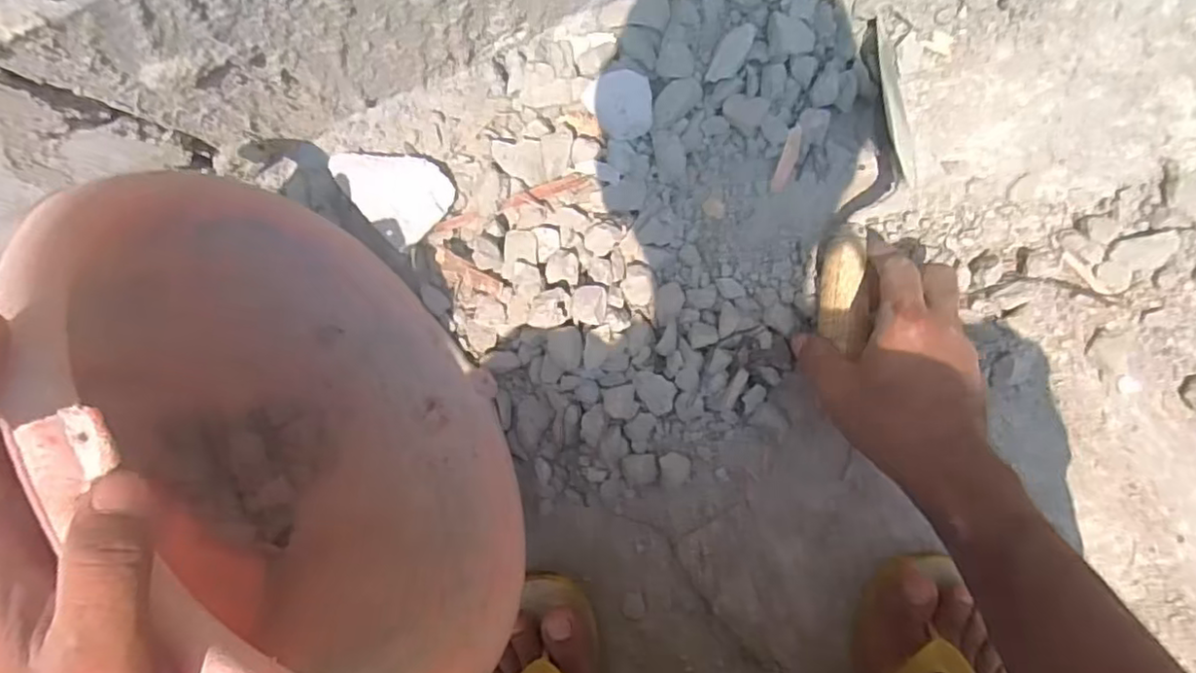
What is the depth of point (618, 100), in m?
0.404
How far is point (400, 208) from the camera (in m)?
0.428
